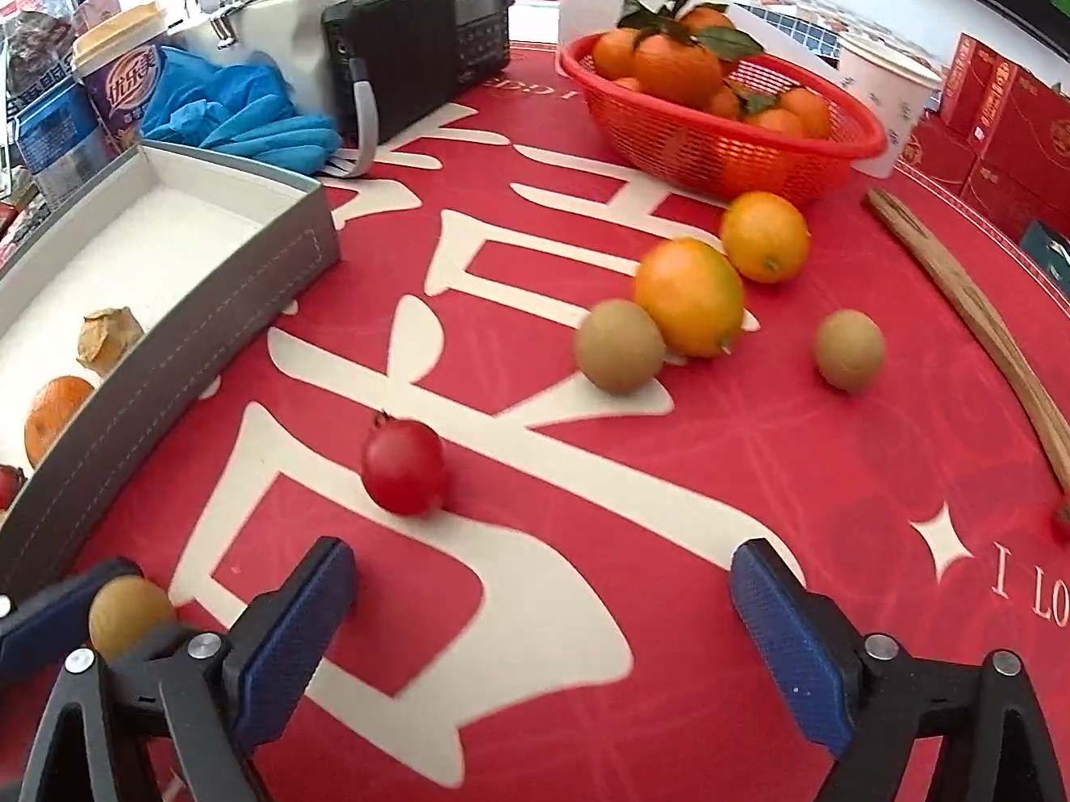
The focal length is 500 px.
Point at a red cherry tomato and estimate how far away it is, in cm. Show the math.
Pixel: (404, 472)
Edges: (395, 513), (415, 421)
Apparent size = √((415 - 395)² + (513 - 421)²) = 94 px
True size ≈ 2.2 cm
Depth = focal length · true size / apparent size = 500 · 2.2 / 94 = 11.7 cm
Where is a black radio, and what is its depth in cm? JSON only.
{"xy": [426, 39], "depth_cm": 22.1}
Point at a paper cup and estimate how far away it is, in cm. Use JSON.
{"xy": [879, 75], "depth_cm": 18.8}
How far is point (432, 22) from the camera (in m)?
0.217
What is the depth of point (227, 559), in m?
0.112
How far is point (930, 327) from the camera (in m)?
0.166
